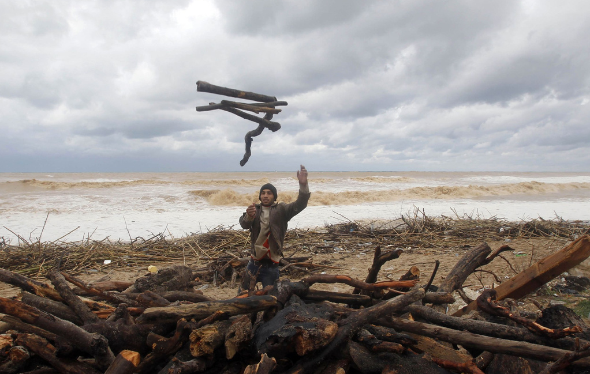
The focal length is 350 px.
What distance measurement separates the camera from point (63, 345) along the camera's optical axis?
2.12m

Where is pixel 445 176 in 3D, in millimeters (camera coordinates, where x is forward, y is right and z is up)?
(52644, 22084, 1542)

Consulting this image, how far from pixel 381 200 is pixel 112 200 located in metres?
16.6

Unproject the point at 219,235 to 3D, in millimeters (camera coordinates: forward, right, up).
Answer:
(8804, -1929, -1248)

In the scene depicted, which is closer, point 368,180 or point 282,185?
point 282,185

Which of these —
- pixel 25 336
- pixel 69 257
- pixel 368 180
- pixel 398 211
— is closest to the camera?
pixel 25 336

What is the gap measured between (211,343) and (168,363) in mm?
277

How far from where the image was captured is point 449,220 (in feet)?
35.8

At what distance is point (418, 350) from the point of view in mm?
2340

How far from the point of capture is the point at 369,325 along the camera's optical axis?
248 centimetres

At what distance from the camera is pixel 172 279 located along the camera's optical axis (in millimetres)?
3994

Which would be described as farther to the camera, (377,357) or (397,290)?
(397,290)

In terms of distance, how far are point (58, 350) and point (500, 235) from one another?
9935mm

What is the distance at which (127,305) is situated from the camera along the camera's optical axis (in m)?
2.74

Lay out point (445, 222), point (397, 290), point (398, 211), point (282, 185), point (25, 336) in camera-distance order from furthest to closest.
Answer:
point (282, 185) > point (398, 211) > point (445, 222) > point (397, 290) > point (25, 336)

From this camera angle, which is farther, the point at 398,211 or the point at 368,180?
the point at 368,180

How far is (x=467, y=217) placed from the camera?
39.1 feet

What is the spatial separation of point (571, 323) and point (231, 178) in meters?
41.8

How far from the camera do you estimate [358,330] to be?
234 cm

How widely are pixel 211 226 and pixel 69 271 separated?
580 centimetres

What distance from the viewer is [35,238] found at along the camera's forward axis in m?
9.88

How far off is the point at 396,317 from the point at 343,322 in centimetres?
44

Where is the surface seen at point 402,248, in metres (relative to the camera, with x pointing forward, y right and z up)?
(8.85, 2.66, -1.52)
